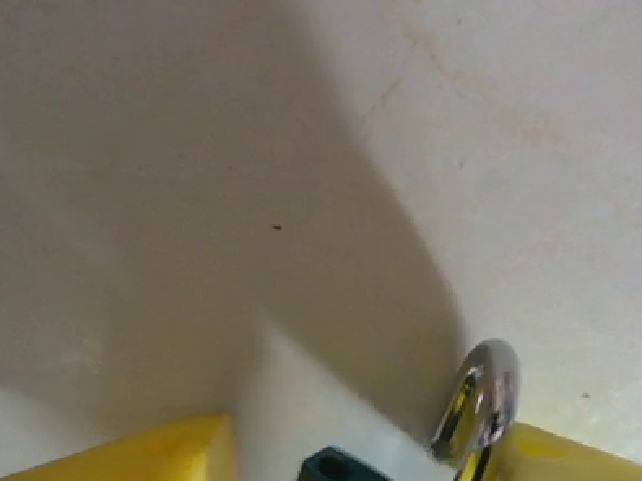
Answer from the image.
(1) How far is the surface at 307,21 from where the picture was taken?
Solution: 7.4cm
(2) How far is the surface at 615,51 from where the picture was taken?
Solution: 7.5cm
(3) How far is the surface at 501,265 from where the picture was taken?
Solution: 8.4cm
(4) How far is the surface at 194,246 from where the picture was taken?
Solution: 8.3cm
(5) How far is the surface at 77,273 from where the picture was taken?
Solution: 8.5cm
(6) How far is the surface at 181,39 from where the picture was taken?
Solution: 7.5cm
